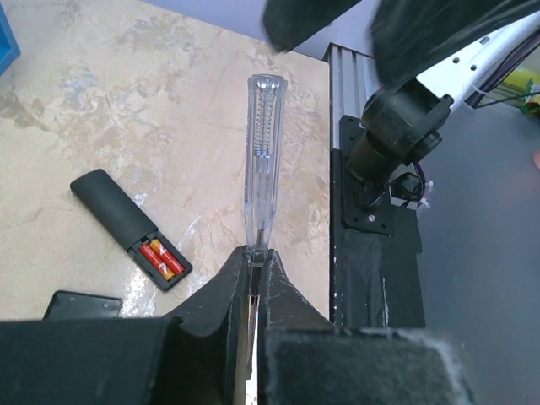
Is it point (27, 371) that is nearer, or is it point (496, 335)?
point (27, 371)

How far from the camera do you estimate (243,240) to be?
14.58 inches

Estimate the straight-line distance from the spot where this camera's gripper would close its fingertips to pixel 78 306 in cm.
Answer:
22.4

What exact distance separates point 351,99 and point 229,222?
0.325 metres

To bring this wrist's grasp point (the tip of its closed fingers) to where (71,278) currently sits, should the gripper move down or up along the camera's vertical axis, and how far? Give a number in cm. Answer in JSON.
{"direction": "down", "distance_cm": 4.3}

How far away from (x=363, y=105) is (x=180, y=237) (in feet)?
1.258

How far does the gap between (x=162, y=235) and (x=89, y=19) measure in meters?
0.372

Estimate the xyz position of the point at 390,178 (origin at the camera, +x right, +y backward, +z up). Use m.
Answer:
(0.162, -0.462, 0.038)

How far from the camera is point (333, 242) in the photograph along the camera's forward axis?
0.402 meters

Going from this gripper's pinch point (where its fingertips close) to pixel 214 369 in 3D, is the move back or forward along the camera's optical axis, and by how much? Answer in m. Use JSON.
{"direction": "back", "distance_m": 0.077}

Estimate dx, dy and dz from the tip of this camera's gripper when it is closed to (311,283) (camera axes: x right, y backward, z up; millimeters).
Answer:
(49, -220, -63)

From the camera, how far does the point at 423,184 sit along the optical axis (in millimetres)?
482

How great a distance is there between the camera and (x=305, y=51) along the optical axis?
2.024 ft

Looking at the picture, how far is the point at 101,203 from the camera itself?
33.1 cm

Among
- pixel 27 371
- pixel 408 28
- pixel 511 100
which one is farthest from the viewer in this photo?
pixel 511 100

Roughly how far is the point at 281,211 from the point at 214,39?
0.333m

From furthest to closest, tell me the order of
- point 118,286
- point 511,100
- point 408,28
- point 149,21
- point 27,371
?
point 511,100, point 149,21, point 118,286, point 408,28, point 27,371

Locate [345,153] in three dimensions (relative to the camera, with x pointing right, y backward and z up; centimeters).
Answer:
(10.1, -47.3, 7.5)

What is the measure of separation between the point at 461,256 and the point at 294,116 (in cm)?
30.9

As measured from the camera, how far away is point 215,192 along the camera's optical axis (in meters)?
0.391

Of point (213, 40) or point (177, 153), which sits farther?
point (213, 40)

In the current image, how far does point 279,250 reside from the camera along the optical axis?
378mm

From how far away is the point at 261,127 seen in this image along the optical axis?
11.4 cm

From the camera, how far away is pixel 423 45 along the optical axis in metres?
0.072

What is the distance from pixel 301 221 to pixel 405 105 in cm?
17.5

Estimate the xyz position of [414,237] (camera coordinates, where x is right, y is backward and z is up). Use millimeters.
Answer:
(185, -435, -43)

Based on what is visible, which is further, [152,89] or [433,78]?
[152,89]
